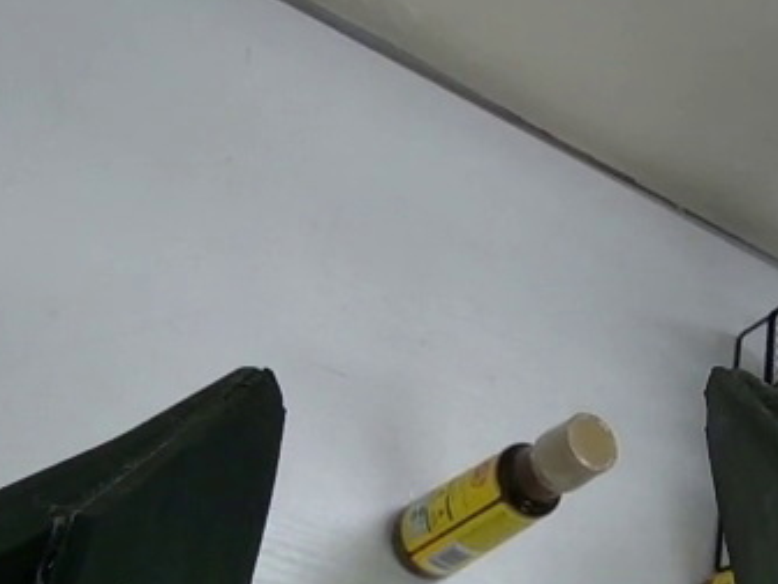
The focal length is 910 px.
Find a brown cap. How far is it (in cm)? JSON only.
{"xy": [575, 453], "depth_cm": 38.8}
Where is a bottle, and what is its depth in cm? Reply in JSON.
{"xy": [503, 494], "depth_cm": 41.6}
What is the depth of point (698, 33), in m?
0.679
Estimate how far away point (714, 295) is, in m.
0.775
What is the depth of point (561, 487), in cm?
40.5
